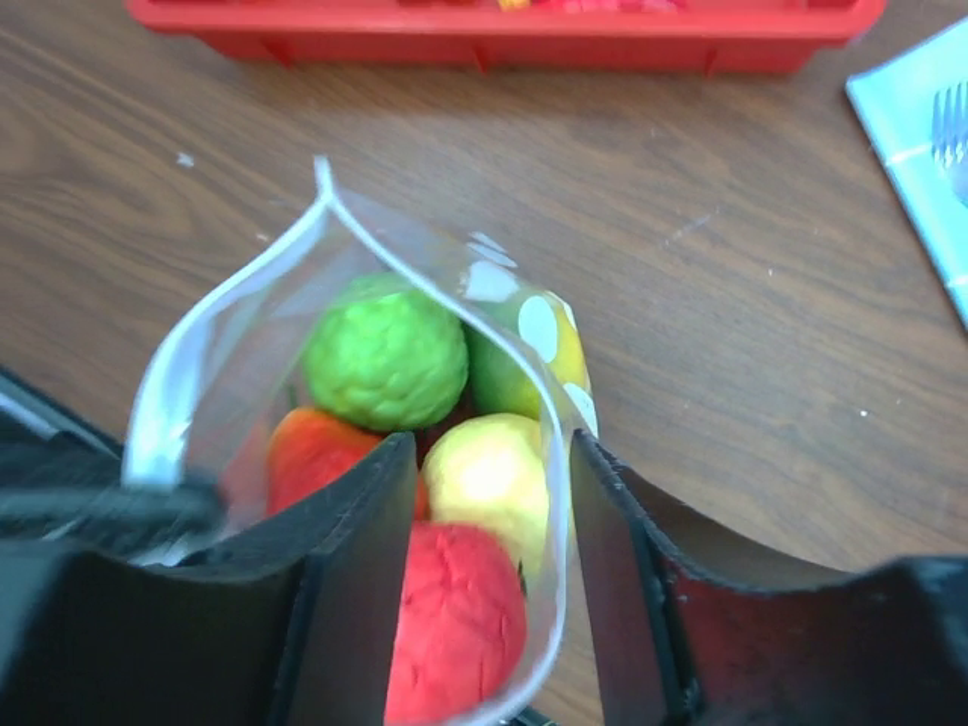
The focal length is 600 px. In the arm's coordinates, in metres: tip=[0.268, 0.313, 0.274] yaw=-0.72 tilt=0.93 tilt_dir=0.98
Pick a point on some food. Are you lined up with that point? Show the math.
Food: pixel (384, 359)
Where the gripper would land, going straight down: (534, 426)
Error right in the image ~ -0.060 m
Error up in the image ~ 0.027 m
Image right, in the arm's axes = (cos(yaw), sin(yaw)) = (cos(-0.72), sin(-0.72)) = (0.752, -0.659)
Image up, in the arm's axes = (-sin(yaw), cos(yaw)) = (0.659, 0.752)
Move = error right * image right + error up * image up = -0.060 * (0.752, -0.659) + 0.027 * (0.659, 0.752) = (-0.027, 0.060) m
New position = tip + move = (0.268, 0.313) + (-0.027, 0.060) = (0.241, 0.373) m
Distance to move = sqrt((-0.027)**2 + 0.060**2) = 0.066 m
Lined up (within 0.02 m)? 0.066 >= 0.02, so no
